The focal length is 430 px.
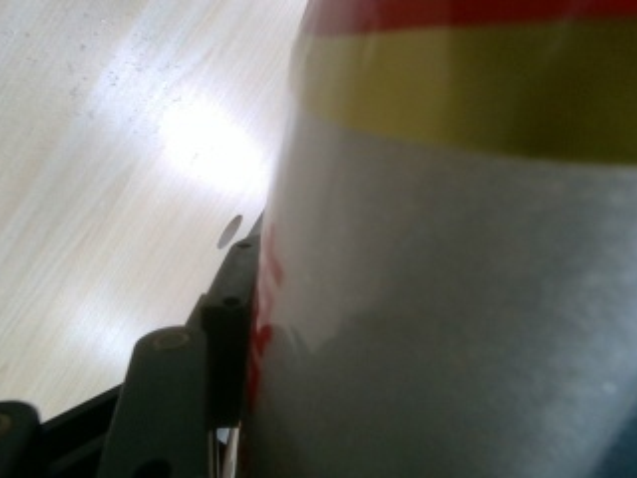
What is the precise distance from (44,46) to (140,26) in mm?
49

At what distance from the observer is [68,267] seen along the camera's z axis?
271 millimetres

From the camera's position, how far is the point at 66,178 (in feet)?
0.73

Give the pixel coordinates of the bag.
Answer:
[490, 299]

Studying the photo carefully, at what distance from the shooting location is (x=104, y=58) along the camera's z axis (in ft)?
0.65

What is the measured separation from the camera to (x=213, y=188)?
38.6 centimetres

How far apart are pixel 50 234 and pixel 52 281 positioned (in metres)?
0.04

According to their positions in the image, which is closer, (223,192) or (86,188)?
(86,188)

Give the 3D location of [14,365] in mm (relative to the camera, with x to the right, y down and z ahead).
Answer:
(-200, 83, 281)

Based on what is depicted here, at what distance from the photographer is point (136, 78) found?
22.1 centimetres

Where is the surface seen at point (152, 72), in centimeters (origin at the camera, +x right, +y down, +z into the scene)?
(-8.9, -8.9, 22.9)

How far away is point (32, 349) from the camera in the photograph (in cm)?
28.8

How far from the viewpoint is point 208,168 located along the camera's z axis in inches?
13.97

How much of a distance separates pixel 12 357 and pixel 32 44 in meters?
0.20

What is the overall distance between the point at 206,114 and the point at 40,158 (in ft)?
0.41

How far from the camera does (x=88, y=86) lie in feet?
0.65

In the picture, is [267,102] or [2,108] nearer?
[2,108]

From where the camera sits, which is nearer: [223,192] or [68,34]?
[68,34]
